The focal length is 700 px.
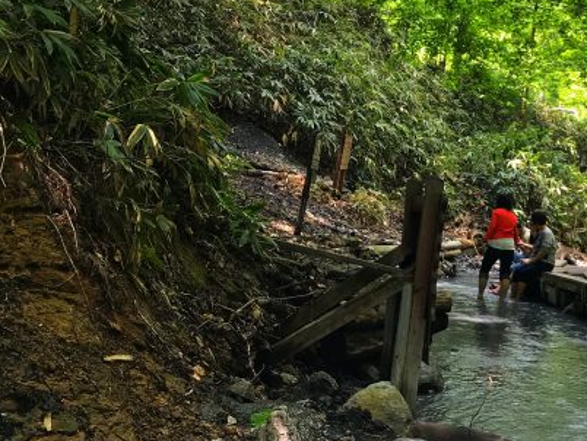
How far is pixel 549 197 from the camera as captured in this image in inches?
880

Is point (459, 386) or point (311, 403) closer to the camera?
point (311, 403)

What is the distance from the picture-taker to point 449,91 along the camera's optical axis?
25.2m

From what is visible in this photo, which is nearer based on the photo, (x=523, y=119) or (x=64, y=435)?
(x=64, y=435)

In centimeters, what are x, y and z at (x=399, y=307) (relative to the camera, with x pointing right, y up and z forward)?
(98, -79, 648)

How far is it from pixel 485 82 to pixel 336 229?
13.9m

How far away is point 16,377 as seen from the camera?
4422 millimetres

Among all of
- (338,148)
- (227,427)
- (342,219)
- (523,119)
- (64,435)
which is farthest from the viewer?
(523,119)

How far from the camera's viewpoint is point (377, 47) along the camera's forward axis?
2244cm

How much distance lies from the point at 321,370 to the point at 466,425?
1.47m

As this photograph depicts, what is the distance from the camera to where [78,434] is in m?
4.41

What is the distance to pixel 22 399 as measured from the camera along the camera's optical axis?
4.35 metres

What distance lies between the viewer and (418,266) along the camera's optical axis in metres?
6.29

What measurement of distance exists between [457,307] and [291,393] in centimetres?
764

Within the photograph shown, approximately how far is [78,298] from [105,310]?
0.71 feet

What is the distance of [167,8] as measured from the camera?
1648 cm

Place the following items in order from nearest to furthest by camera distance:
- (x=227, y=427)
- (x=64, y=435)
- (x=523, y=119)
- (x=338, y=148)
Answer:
(x=64, y=435) → (x=227, y=427) → (x=338, y=148) → (x=523, y=119)

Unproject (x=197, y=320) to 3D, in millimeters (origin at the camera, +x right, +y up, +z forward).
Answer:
(-755, -807, 6071)

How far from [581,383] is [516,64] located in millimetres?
17141

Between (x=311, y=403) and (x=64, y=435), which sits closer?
(x=64, y=435)

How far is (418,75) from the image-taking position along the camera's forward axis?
79.3 ft

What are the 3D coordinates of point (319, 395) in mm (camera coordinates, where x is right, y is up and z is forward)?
(246, -1499, 6281)

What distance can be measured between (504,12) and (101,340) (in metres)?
11.9
